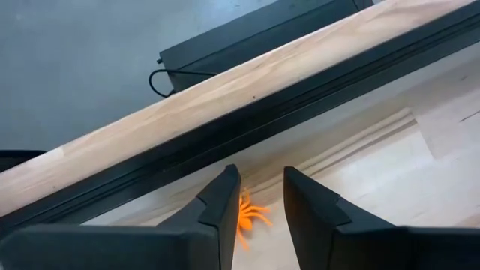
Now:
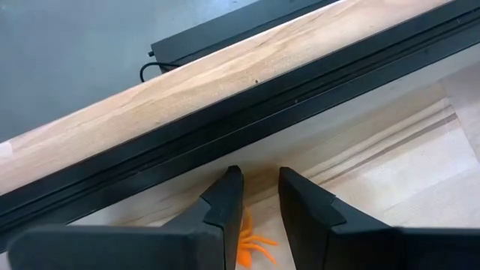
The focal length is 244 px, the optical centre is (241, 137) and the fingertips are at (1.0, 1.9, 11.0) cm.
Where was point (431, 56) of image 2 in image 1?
[391, 75]
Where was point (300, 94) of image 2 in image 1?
[288, 107]
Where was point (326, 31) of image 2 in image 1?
[308, 56]
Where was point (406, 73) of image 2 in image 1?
[372, 88]
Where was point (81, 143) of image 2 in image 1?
[116, 149]
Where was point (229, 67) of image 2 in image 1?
[232, 85]
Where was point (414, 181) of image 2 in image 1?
[382, 174]
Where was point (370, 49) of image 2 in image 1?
[341, 72]
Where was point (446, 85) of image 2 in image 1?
[407, 97]
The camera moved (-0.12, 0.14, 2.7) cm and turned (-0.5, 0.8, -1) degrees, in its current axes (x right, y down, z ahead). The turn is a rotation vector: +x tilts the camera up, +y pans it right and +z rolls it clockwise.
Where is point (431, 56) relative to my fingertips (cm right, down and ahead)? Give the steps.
In image 1: (391, 75)
Lens distortion: small
Without the rotation = (391, 75) rotated by (0.5, -0.8, 1) degrees = (388, 76)
Shift in x = 388 - 431 = -43 px
Pixels from centre = 388 - 241 = 147 px
Depth = (focal length * move right - pixels from centre * move ahead) / shift = (244 * (-0.12) - 147 * 2.7) / (-43) = (-29.28 - 396.9) / (-43) = -426.18 / (-43) = 9.9 cm
Right of the camera = (x - centre x) * depth / focal length = (431 - 241) * 9.9 / 244 = 7.7 cm
Down from the camera = (y - centre y) * depth / focal length = (56 - 137) * 9.9 / 244 = -3.3 cm
Offset = (right, down, depth) - fingertips = (7.7, -3.3, 9.9) - (1.0, 1.9, 11.0) = (6.7, -5.2, -1.1) cm
If I closed now, would that point be between the fingertips? no
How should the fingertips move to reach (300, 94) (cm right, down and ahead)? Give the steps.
In image 1: (288, 107)
Lens distortion: small
Without the rotation = (288, 107) rotated by (0.5, -0.8, 1) degrees = (285, 106)
Shift in x = 285 - 300 = -15 px
Pixels from centre = 285 - 241 = 44 px
Depth = (focal length * move right - pixels from centre * move ahead) / shift = (244 * (-0.12) - 44 * 2.7) / (-15) = (-29.28 - 118.8) / (-15) = -148.08 / (-15) = 9.9 cm
Right of the camera = (x - centre x) * depth / focal length = (300 - 241) * 9.9 / 244 = 2.4 cm
Down from the camera = (y - centre y) * depth / focal length = (94 - 137) * 9.9 / 244 = -1.7 cm
Offset = (right, down, depth) - fingertips = (2.4, -1.7, 9.9) - (1.0, 1.9, 11.0) = (1.4, -3.6, -1.1) cm
If I closed now, would that point be between the fingertips? no
